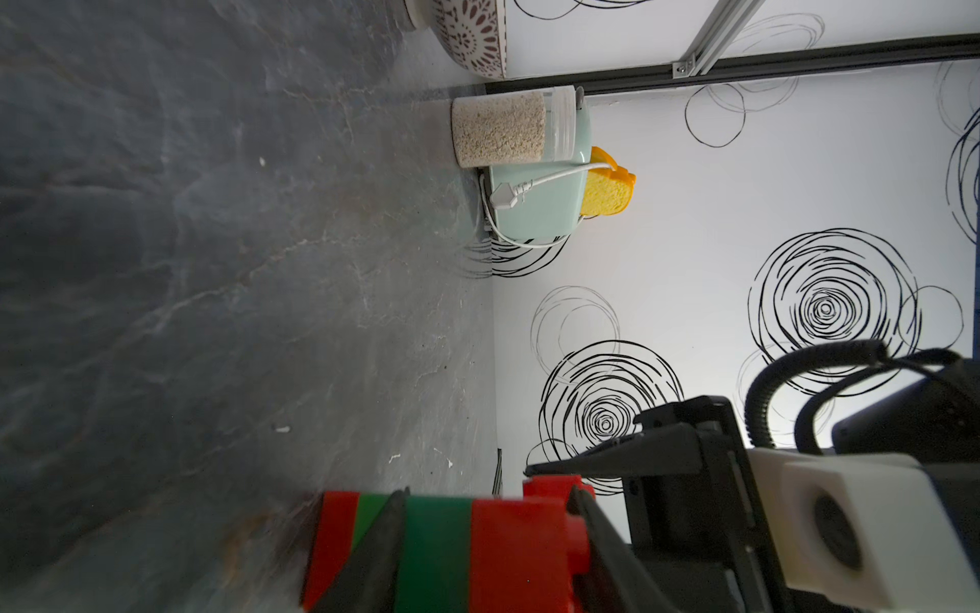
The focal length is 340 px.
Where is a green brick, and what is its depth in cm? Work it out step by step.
Position in the image: (434, 569)
Opposite edges: (401, 554), (469, 556)
Apparent size = √((469 - 401)² + (556 - 554)²) = 68 px
Physical size ≈ 1.6 cm
Depth = focal length × physical size / apparent size = 340 × 1.6 / 68 = 8.0 cm
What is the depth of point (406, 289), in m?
0.20
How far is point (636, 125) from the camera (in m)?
0.71
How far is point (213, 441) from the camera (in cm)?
7.9
